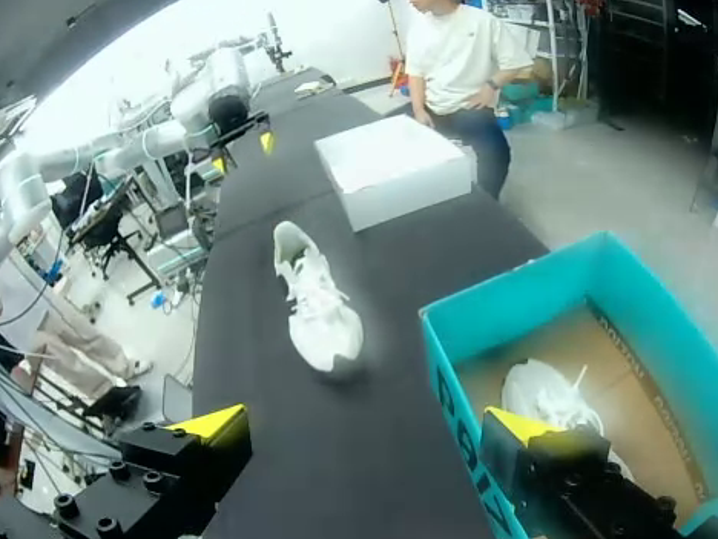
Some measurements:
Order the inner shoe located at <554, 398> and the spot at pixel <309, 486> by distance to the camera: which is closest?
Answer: The nearer one is the inner shoe located at <554, 398>.
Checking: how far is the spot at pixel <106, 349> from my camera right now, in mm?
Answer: The spot at pixel <106, 349> sits about 1436mm away.
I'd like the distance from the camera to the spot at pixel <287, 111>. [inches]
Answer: Roughly 69.6in from the viewpoint.
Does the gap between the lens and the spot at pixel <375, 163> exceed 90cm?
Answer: No.
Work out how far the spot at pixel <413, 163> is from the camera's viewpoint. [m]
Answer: I'd estimate 0.669m.
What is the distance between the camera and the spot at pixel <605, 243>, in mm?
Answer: Around 336mm.
